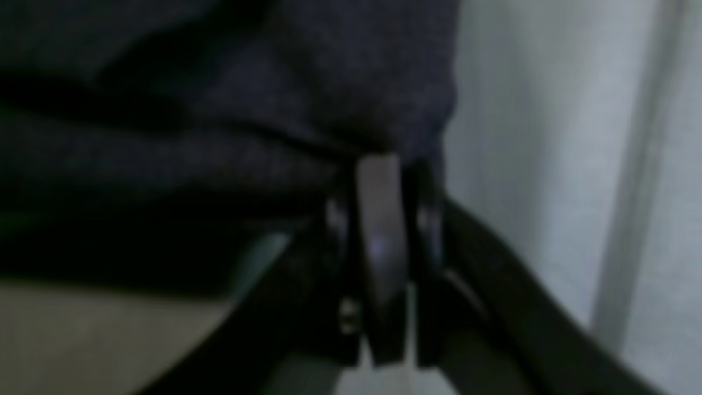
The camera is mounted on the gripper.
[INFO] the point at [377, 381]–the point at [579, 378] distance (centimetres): 13
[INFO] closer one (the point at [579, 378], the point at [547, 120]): point at [579, 378]
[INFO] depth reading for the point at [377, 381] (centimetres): 18
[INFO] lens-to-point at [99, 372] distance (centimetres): 19
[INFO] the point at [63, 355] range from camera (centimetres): 19
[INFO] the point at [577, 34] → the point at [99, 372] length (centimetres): 21
